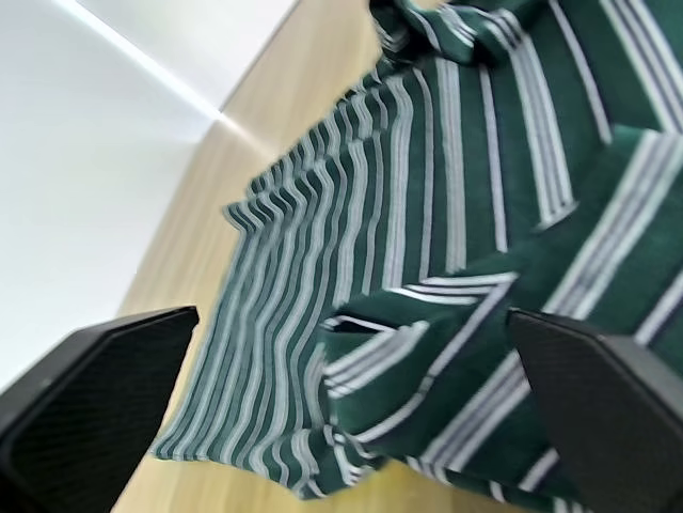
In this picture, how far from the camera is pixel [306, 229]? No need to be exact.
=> 25cm
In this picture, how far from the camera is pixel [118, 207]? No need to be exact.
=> 71cm
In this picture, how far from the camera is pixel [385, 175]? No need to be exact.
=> 20cm
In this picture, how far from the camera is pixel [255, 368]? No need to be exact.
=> 22cm
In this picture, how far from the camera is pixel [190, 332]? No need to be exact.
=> 9cm
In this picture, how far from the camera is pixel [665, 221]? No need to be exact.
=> 9cm
